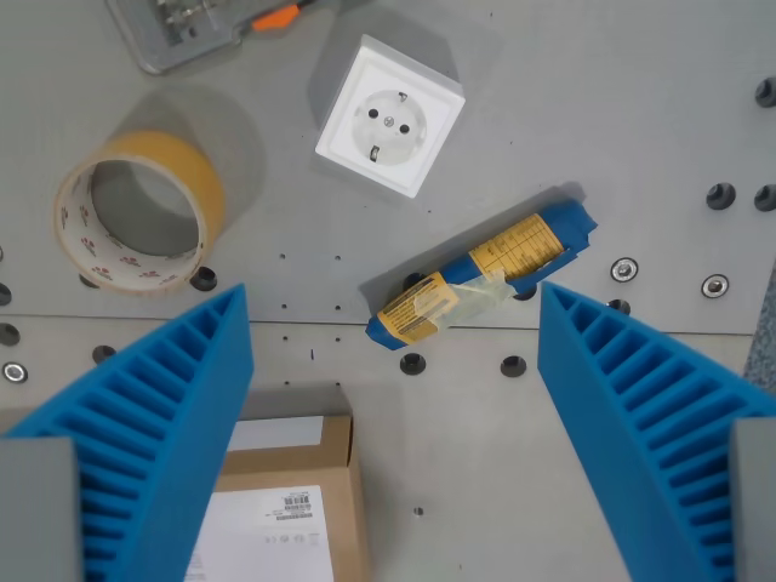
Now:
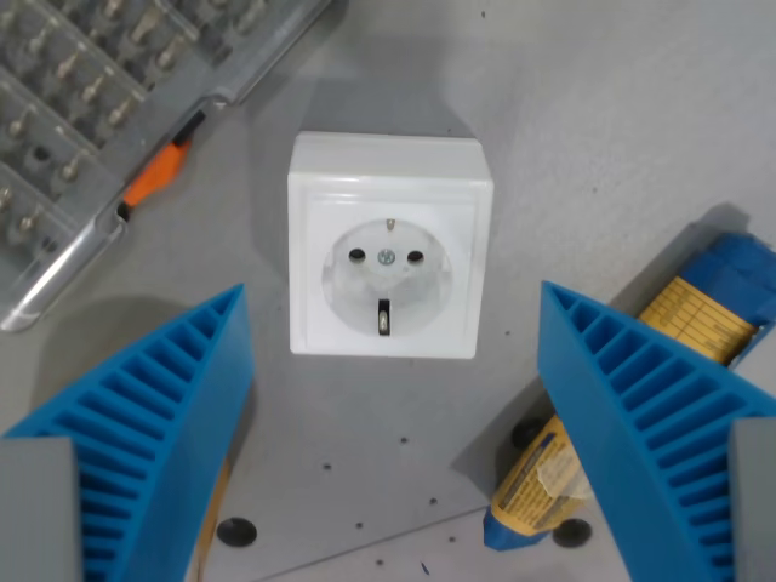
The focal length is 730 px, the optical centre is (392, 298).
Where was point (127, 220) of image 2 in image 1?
[240, 39]
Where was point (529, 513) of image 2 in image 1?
[399, 321]
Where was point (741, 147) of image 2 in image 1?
[595, 152]
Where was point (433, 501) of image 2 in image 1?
[337, 307]
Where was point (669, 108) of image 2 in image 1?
[566, 112]
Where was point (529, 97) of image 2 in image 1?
[497, 72]
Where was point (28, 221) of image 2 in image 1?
[190, 12]
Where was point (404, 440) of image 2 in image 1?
[338, 258]
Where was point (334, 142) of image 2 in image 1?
[384, 46]
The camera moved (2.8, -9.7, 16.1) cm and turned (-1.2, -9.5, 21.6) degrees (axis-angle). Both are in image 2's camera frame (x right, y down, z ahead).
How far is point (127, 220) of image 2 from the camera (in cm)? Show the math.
Match in image 1: (240, 39)
Lens distortion: small
Corrected for the turn = (240, 39) rotated by (1.2, 9.5, -21.6) degrees = (275, 81)
Disparity in x = 275 − 127 = 148 px
Pixels from centre = 275 − 392 = -117 px
Depth = (focal length × move right − pixels from centre × move ahead) ÷ disparity = (730 × 2.8 − (-117) × 16.1) ÷ 148 = (2044 − (-1883.7)) ÷ 148 = 3927.7 ÷ 148 = 26.5 cm
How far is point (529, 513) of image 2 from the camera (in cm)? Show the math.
Match in image 1: (399, 321)
Lens distortion: small
Corrected for the turn = (399, 321) rotated by (1.2, 9.5, -21.6) degrees = (524, 279)
Disparity in y = 279 − 513 = -234 px
Pixels from centre = 279 − 298 = -19 px
Depth = (focal length × move down − pixels from centre × move ahead) ÷ disparity = (730 × (-9.7) − (-19) × 16.1) ÷ (-234) = (-7081 − (-305.9)) ÷ (-234) = -6775.1 ÷ (-234) = 29.0 cm
